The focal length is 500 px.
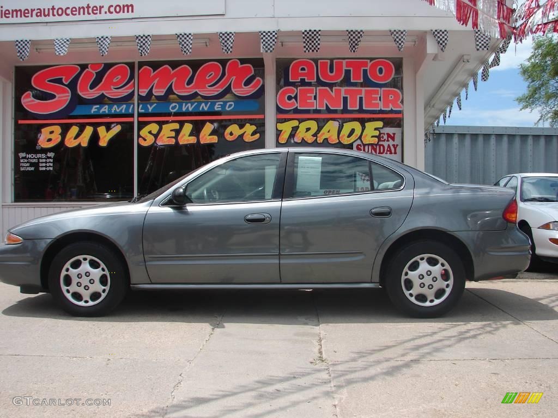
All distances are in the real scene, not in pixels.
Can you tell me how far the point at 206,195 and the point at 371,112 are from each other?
15.1 feet

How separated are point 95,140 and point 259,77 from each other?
3.13 metres

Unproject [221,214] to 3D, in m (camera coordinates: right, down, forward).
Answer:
(-0.55, 0.05, 4.80)

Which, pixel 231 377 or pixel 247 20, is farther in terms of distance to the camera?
pixel 247 20

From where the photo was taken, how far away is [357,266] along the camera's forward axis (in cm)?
477

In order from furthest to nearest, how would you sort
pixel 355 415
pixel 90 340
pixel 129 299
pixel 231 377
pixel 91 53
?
pixel 91 53, pixel 129 299, pixel 90 340, pixel 231 377, pixel 355 415

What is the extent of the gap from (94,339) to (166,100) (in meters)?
5.38

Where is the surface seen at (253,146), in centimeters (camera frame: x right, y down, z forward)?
(-45, -109, 869)

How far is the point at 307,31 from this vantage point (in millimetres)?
7539

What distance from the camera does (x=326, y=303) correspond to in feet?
18.4

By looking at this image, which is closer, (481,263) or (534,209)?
(481,263)

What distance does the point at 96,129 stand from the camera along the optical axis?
8820 millimetres

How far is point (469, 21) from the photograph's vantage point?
6.39 metres

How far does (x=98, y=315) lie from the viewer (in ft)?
16.2

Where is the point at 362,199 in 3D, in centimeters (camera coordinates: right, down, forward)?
(81, -9, 481)

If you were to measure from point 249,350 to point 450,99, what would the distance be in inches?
413

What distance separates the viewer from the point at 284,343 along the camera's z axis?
4.27m

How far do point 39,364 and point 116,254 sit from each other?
54.1 inches

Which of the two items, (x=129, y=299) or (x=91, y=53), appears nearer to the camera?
(x=129, y=299)

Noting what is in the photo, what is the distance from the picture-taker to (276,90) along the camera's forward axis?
28.3ft

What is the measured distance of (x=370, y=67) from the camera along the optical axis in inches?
337

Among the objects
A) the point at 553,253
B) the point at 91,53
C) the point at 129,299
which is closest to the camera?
the point at 129,299

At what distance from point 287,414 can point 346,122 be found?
636cm
